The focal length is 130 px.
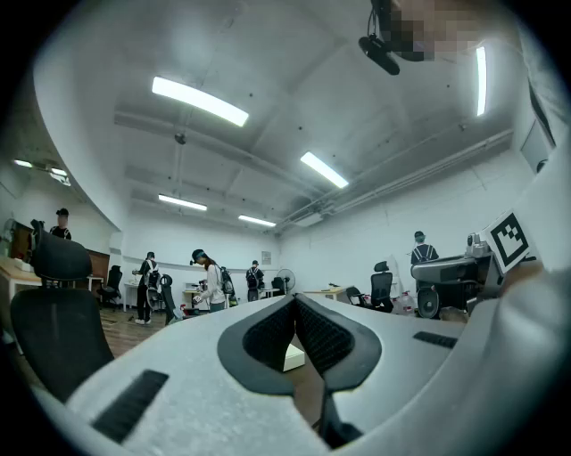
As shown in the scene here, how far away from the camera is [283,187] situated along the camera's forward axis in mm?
3642

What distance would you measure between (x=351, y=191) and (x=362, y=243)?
153.8 centimetres

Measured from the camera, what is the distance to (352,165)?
120.35 inches

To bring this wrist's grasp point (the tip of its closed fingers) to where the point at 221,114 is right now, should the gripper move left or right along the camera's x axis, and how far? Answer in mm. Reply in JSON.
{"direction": "left", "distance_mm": 798}

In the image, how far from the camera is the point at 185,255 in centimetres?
356.8

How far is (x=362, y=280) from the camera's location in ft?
10.201

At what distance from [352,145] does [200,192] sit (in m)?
3.940

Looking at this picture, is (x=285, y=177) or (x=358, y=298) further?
(x=285, y=177)

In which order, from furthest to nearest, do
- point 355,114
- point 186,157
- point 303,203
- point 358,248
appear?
point 303,203 → point 358,248 → point 186,157 → point 355,114

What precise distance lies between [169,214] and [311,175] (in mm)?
4577

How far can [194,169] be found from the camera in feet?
8.638

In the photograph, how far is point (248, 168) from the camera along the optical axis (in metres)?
2.678

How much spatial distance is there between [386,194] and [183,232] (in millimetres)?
6104

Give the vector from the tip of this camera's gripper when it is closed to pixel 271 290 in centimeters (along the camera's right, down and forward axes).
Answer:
(-62.1, 193.2, 391.4)

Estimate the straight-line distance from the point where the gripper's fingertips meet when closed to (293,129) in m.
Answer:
2.836

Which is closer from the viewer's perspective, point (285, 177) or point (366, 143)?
point (366, 143)

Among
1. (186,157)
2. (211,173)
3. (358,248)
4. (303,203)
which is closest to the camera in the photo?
(186,157)

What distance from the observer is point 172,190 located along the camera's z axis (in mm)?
2702

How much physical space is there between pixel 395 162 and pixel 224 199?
468.1 centimetres

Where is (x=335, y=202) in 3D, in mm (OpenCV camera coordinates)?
(1244, -729, 3690)

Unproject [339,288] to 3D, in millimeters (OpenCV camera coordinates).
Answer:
(1211, 1506, 3120)

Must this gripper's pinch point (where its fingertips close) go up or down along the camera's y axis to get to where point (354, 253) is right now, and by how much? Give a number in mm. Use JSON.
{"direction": "down", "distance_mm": 633}

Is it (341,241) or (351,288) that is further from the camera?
(341,241)

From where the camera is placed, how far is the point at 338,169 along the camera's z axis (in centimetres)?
320.5

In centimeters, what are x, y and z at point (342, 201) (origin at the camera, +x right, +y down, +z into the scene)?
(150.8, -78.7, 381.2)

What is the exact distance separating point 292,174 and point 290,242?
2919 millimetres

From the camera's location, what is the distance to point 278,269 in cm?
561.1
